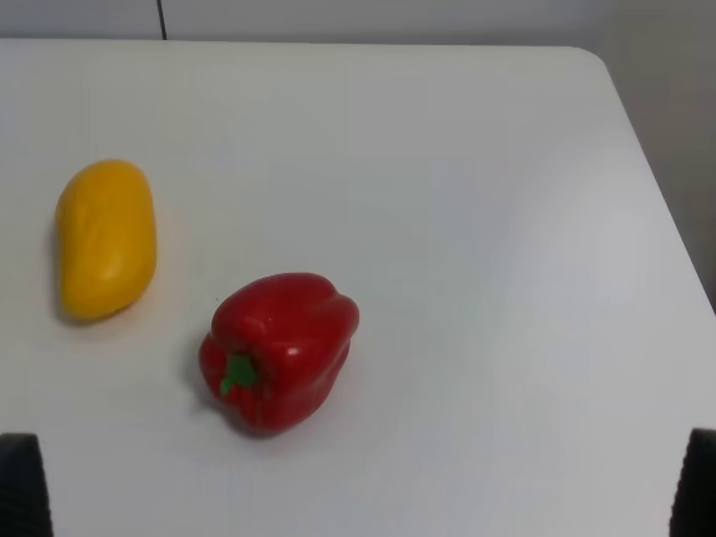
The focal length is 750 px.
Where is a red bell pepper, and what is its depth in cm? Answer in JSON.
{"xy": [276, 347], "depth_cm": 37.3}
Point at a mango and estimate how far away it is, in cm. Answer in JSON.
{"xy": [105, 212], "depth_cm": 46.8}
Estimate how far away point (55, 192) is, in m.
0.550
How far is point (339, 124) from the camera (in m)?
0.610
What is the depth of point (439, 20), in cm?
67.4
